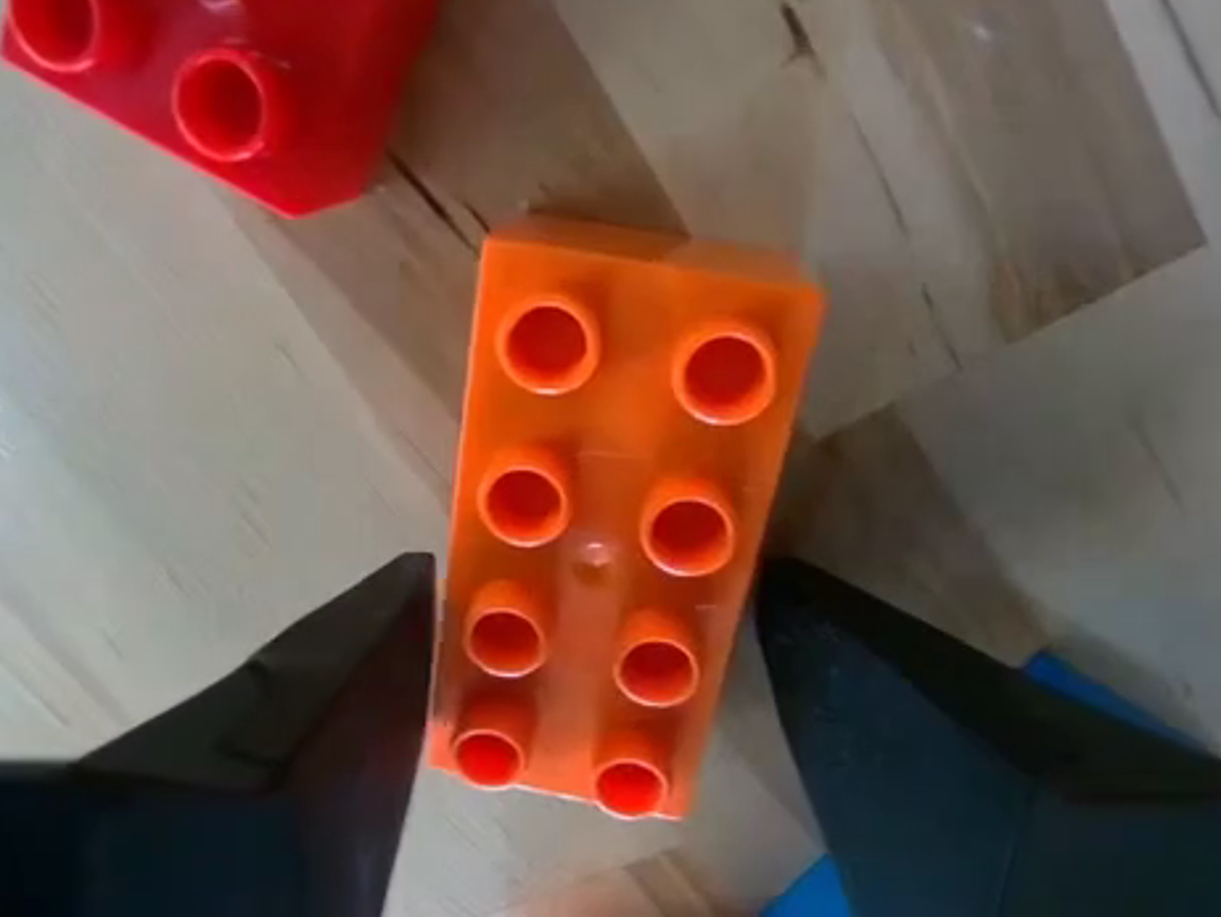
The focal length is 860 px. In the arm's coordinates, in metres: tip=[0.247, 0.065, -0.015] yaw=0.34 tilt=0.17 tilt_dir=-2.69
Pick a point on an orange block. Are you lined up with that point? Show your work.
Orange block: at (646, 334)
Spot straight below the gripper: (616, 598)
Gap right in the picture ≈ 0.003 m
Gap up in the picture ≈ 0.037 m
Picture right, in the arm's axes = (cos(yaw), sin(yaw)) = (cos(0.34), sin(0.34)) = (0.943, 0.333)
Picture up, in the arm's axes = (-sin(yaw), cos(yaw)) = (-0.333, 0.943)
Move = gap right · picture right + gap up · picture up = 0.003 · (0.943, 0.333) + 0.037 · (-0.333, 0.943) = (-0.009, 0.036) m
Target = tip + move = (0.247, 0.065) + (-0.009, 0.036) = (0.238, 0.101) m
Distance to move = √((-0.009)² + 0.036²) = 0.037 m
Lined up (within 0.02 m)? 0.037 ≥ 0.02, so no
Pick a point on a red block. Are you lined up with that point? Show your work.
Red block: at (247, 59)
Spot straight below the gripper: (616, 598)
Gap right in the picture ≈ -0.032 m
Gap up in the picture ≈ 0.062 m
Picture right, in the arm's axes = (cos(yaw), sin(yaw)) = (cos(0.34), sin(0.34)) = (0.943, 0.333)
Picture up, in the arm's axes = (-sin(yaw), cos(yaw)) = (-0.333, 0.943)
Move = gap right · picture right + gap up · picture up = -0.032 · (0.943, 0.333) + 0.062 · (-0.333, 0.943) = (-0.051, 0.048) m
Target = tip + move = (0.247, 0.065) + (-0.051, 0.048) = (0.196, 0.113) m
Distance to move = √((-0.051)² + 0.048²) = 0.070 m
Lined up (within 0.02 m)? 0.070 ≥ 0.02, so no
